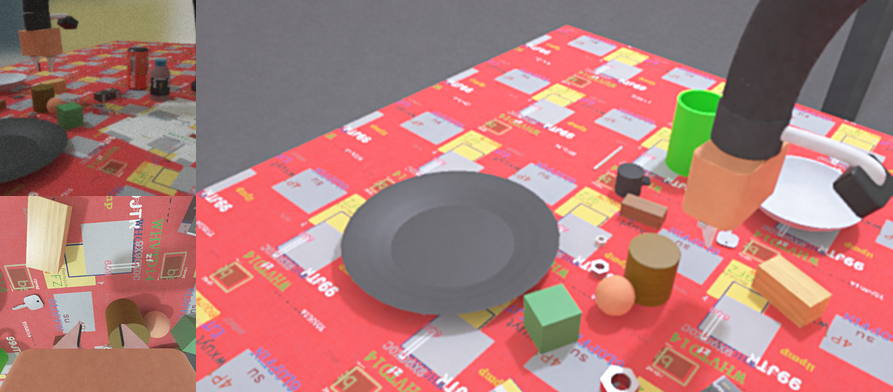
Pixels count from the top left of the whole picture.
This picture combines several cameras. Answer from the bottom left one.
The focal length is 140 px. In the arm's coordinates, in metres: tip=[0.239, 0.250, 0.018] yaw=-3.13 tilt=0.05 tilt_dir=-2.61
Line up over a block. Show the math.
Block: pixel (47, 234)
Where the gripper would land: (97, 287)
Error right in the picture ≈ -0.052 m
Error up in the picture ≈ 0.082 m
Picture right, in the arm's axes = (cos(yaw), sin(yaw)) = (cos(-3.13), sin(-3.13)) = (-1.000, -0.012)
Picture up, in the arm's axes = (-sin(yaw), cos(yaw)) = (0.012, -1.000)
Move = error right × picture right + error up × picture up = -0.052 × (-1.000, -0.012) + 0.082 × (0.012, -1.000) = (0.053, -0.081) m
Goal = tip + move = (0.239, 0.250) + (0.053, -0.081) = (0.292, 0.169) m
Length of the move = √(0.053² + (-0.081)²) = 0.097 m
Already lined up (within 0.02 m)? 0.097 ≥ 0.02, so no
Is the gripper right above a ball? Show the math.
Ball: pixel (157, 323)
Where the gripper would land: (97, 287)
Error right in the picture ≈ 0.087 m
Error up in the picture ≈ -0.045 m
Picture right, in the arm's axes = (cos(yaw), sin(yaw)) = (cos(-3.13), sin(-3.13)) = (-1.000, -0.012)
Picture up, in the arm's axes = (-sin(yaw), cos(yaw)) = (0.012, -1.000)
Move = error right × picture right + error up × picture up = 0.087 × (-1.000, -0.012) + (-0.045) × (0.012, -1.000) = (-0.088, 0.044) m
Goal = tip + move = (0.239, 0.250) + (-0.088, 0.044) = (0.151, 0.294) m
Length of the move = √((-0.088)² + 0.044²) = 0.098 m
Lined up (within 0.02 m)? 0.098 ≥ 0.02, so no
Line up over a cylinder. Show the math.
Cylinder: pixel (126, 316)
Where the gripper would land: (97, 287)
Error right in the picture ≈ 0.037 m
Error up in the picture ≈ -0.021 m
Picture right, in the arm's axes = (cos(yaw), sin(yaw)) = (cos(-3.13), sin(-3.13)) = (-1.000, -0.012)
Picture up, in the arm's axes = (-sin(yaw), cos(yaw)) = (0.012, -1.000)
Move = error right × picture right + error up × picture up = 0.037 × (-1.000, -0.012) + (-0.021) × (0.012, -1.000) = (-0.037, 0.021) m
Goal = tip + move = (0.239, 0.250) + (-0.037, 0.021) = (0.202, 0.271) m
Length of the move = √((-0.037)² + 0.021²) = 0.043 m
Already lined up (within 0.02 m)? 0.043 ≥ 0.02, so no
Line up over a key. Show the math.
Key: pixel (31, 302)
Where the gripper would land: (97, 287)
Error right in the picture ≈ -0.104 m
Error up in the picture ≈ -0.021 m
Picture right, in the arm's axes = (cos(yaw), sin(yaw)) = (cos(-3.13), sin(-3.13)) = (-1.000, -0.012)
Picture up, in the arm's axes = (-sin(yaw), cos(yaw)) = (0.012, -1.000)
Move = error right × picture right + error up × picture up = -0.104 × (-1.000, -0.012) + (-0.021) × (0.012, -1.000) = (0.104, 0.022) m
Goal = tip + move = (0.239, 0.250) + (0.104, 0.022) = (0.343, 0.272) m
Length of the move = √(0.104² + 0.022²) = 0.106 m
Already lined up (within 0.02 m)? 0.106 ≥ 0.02, so no
